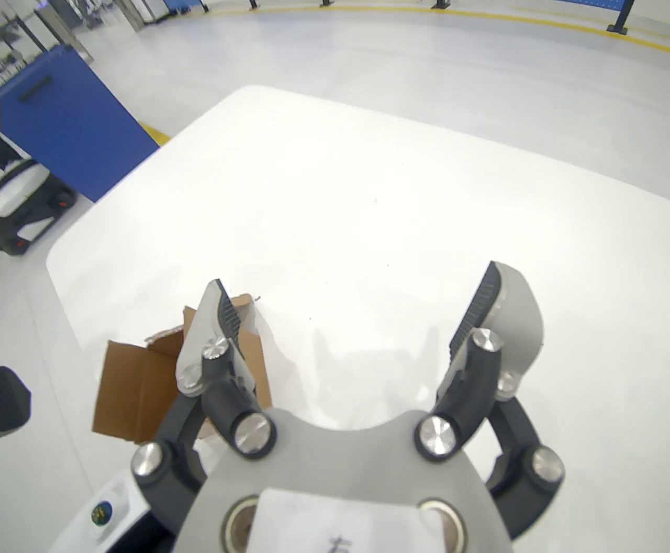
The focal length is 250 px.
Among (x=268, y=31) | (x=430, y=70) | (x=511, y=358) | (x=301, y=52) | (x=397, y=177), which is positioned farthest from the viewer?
(x=268, y=31)

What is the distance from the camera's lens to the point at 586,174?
1.067 feet

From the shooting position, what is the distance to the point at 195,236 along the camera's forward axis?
1.266 feet

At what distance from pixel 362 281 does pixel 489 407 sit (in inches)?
9.32

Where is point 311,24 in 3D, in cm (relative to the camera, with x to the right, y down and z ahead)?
(-41.2, -268.2, 266.1)

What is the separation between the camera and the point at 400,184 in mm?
368

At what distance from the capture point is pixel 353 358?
0.859 feet

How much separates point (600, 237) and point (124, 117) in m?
1.59

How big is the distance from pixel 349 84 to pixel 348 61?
0.39m

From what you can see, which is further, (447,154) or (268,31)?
(268,31)

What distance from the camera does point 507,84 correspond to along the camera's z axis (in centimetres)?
153.8

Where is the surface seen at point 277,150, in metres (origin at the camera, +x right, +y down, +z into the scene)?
(-0.128, -0.212, 0.458)

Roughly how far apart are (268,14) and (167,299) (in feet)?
14.95

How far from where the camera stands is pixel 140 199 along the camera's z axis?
461 millimetres

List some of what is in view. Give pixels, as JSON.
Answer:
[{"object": "carton", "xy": [136, 387]}]

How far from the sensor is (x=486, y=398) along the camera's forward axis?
68 mm

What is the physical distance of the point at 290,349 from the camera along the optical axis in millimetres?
276

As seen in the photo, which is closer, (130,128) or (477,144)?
(477,144)
